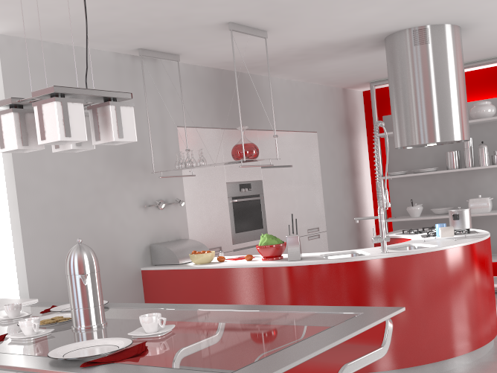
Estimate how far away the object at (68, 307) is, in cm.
252.8
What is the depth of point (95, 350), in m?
1.718
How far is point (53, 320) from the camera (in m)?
2.260
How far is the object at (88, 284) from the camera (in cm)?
213.7
